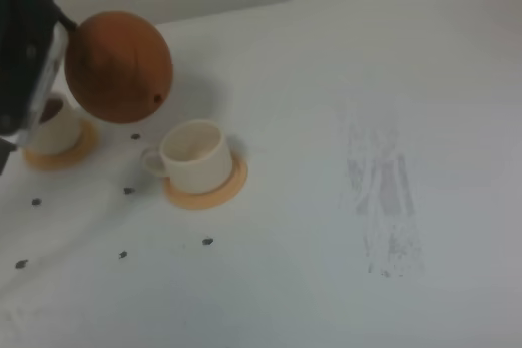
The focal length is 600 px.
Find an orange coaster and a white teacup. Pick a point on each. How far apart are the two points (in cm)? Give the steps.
Orange coaster: at (215, 198), depth ~ 50.1 cm
White teacup: at (192, 155), depth ~ 52.1 cm
Difference in the image plane ~ 4.3 cm
Depth difference = 52.1 - 50.1 = 2.0 cm
Total distance = sqrt(difference in the image plane**2 + depth difference**2) = sqrt(4.3**2 + 2.0**2) = 4.7 cm
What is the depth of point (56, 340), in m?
0.446
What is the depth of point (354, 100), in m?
0.551
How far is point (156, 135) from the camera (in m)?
0.579
